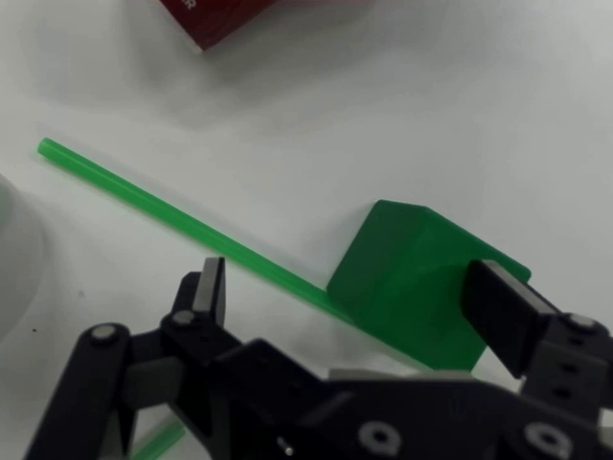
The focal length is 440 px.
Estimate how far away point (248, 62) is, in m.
0.193
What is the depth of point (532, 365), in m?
0.092
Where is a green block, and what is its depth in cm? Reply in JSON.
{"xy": [393, 288], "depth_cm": 15.8}
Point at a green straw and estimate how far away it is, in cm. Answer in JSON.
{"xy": [67, 158], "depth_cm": 18.9}
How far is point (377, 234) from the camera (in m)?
0.182
